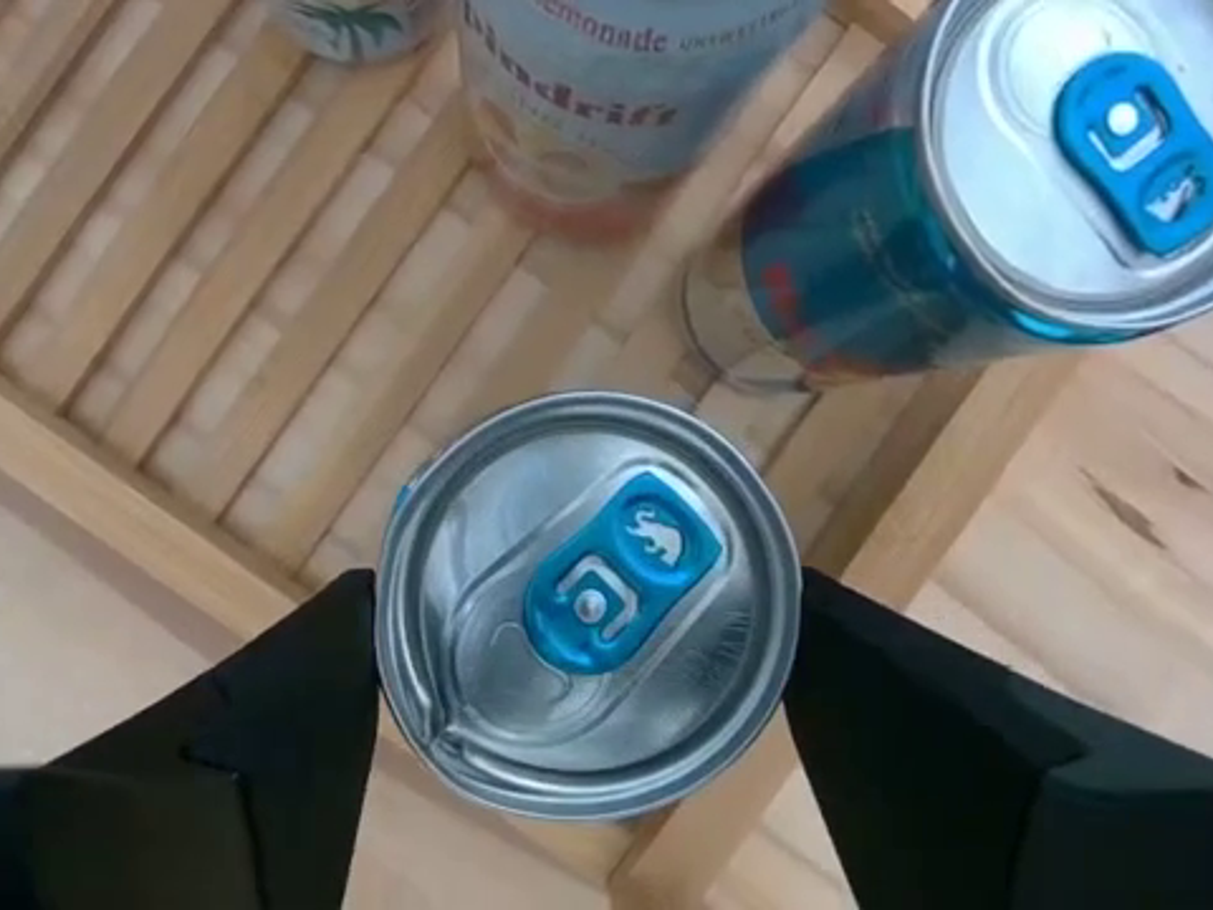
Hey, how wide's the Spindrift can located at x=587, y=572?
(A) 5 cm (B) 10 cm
A

